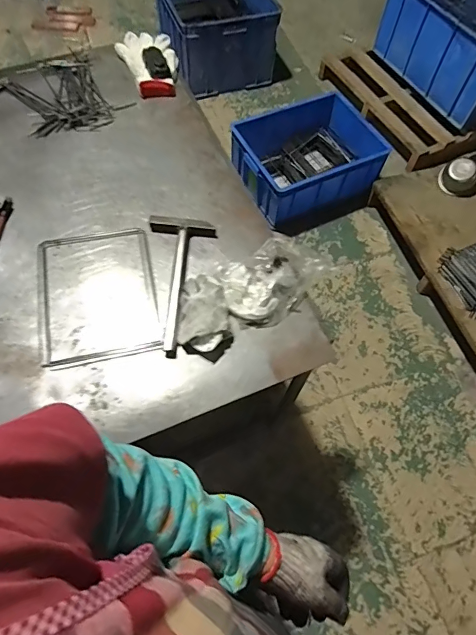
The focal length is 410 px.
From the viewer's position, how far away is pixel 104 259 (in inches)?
30.07

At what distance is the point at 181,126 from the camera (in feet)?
3.091

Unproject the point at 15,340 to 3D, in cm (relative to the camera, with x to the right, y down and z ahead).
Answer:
(-36.6, 3.8, 67.7)

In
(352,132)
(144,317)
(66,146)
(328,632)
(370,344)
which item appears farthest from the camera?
(352,132)

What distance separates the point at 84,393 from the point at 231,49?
1.960m

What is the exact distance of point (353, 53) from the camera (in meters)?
2.167

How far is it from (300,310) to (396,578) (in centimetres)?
90.8

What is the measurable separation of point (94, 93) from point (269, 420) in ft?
3.356

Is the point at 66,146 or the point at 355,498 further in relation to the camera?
the point at 355,498

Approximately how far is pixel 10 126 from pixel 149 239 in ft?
1.469

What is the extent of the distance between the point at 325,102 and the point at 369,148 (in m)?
0.277

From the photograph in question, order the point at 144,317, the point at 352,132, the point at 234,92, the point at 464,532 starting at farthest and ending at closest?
the point at 234,92 → the point at 352,132 → the point at 464,532 → the point at 144,317

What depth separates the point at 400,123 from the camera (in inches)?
76.42

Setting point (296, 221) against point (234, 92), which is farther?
point (234, 92)

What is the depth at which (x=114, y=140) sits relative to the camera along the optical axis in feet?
2.989

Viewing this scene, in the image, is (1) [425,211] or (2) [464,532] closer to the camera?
(2) [464,532]

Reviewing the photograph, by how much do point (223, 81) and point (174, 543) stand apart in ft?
7.322

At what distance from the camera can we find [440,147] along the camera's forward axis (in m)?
1.841

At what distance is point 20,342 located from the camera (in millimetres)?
676

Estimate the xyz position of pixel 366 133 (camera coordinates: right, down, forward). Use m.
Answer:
(0.569, -0.814, 1.823)

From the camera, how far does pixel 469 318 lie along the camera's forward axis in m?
1.414

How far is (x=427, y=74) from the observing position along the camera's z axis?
1895 millimetres

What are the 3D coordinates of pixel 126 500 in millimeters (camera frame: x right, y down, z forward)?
(-90, 147, 331)
